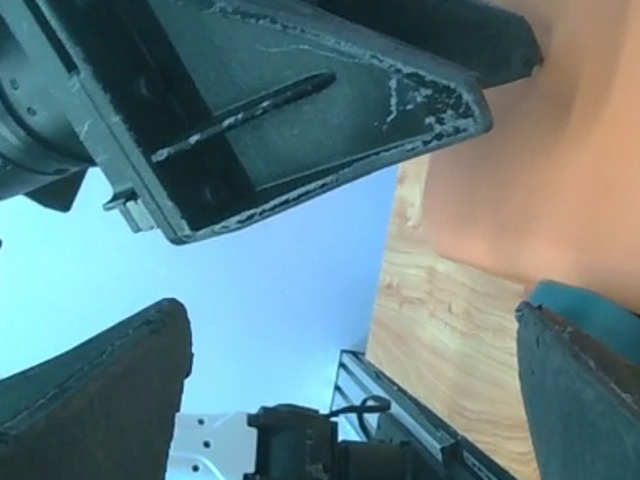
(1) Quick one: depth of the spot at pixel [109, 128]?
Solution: about 6.8 in
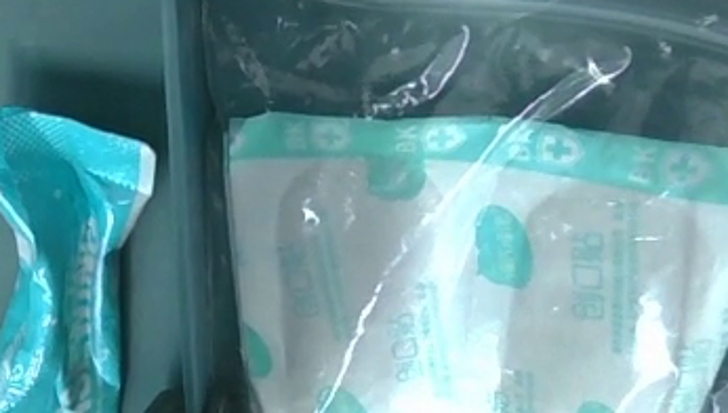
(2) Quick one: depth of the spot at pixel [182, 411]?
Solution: about 5.0 in
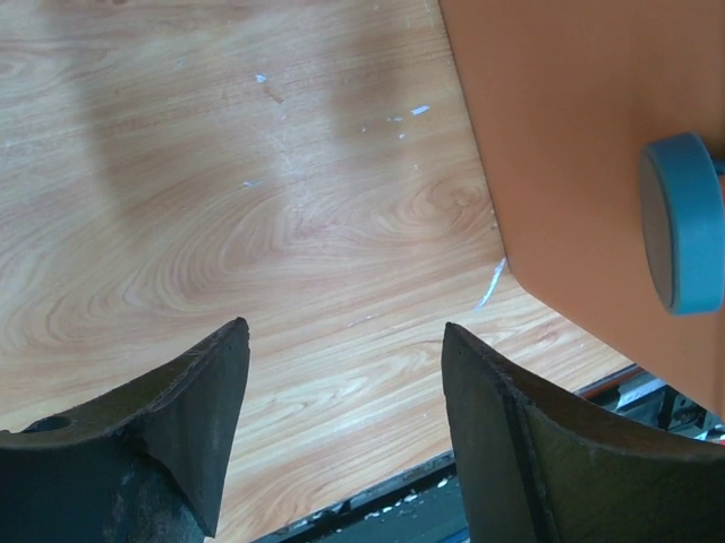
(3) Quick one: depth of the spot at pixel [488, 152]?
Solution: about 8.8 in
